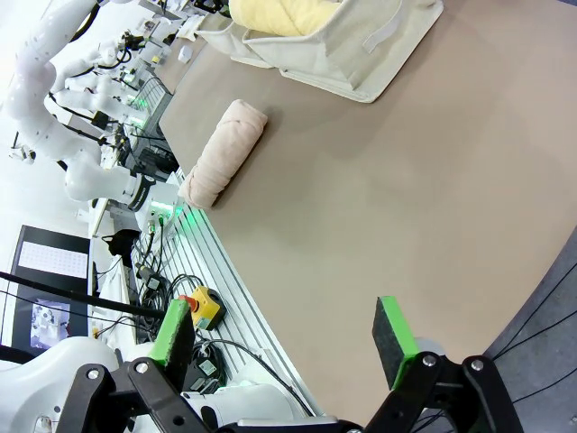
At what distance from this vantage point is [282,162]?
522 mm

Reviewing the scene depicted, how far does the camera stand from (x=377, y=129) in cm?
41.0

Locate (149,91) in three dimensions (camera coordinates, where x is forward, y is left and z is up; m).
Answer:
(2.342, 1.145, 1.077)

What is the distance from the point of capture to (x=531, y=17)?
0.910ft

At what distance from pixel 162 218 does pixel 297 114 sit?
689 millimetres

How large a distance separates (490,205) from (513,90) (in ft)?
0.47

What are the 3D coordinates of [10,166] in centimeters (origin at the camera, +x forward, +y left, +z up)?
(242.2, 285.3, 59.1)

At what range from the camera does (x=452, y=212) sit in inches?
12.18

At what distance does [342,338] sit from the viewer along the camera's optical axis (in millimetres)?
353

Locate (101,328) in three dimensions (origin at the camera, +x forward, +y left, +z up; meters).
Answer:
(1.165, 0.790, -0.435)

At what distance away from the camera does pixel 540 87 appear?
0.26 m

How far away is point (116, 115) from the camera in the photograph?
6.253ft

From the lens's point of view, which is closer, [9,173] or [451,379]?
[451,379]

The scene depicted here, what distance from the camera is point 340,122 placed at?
1.512 feet

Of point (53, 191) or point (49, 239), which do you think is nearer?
point (49, 239)

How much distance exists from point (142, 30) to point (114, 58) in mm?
1588

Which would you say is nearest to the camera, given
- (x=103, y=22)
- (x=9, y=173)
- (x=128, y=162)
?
(x=128, y=162)

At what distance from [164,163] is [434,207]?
2521 mm

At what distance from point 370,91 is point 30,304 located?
49.31 inches

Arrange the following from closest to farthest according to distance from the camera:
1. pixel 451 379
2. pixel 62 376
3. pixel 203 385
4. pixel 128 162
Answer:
pixel 451 379 < pixel 62 376 < pixel 203 385 < pixel 128 162

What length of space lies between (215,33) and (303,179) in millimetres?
413

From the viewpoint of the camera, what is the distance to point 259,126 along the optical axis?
1.841 feet

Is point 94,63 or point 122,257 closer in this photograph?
point 122,257
